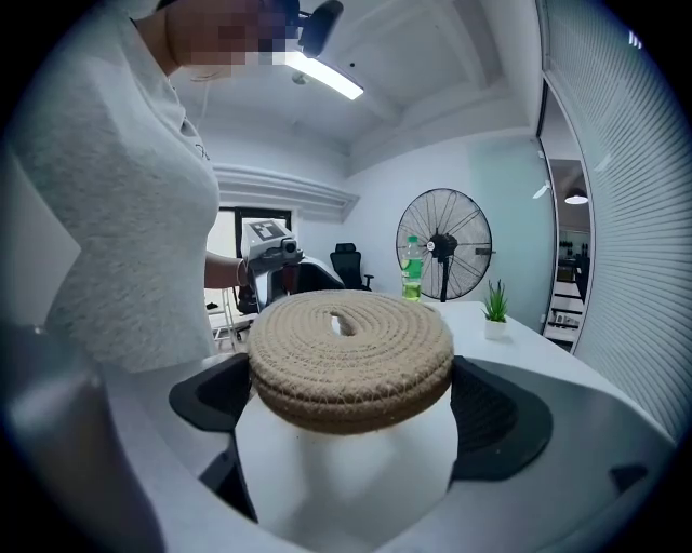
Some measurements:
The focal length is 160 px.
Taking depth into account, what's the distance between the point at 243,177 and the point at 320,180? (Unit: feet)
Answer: Estimated: 4.6 ft.
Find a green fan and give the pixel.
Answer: No green fan in view, so I can't say.
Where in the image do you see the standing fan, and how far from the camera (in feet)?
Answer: 444,254, 3.6 ft
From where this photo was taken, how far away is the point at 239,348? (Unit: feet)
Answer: 5.6 ft.
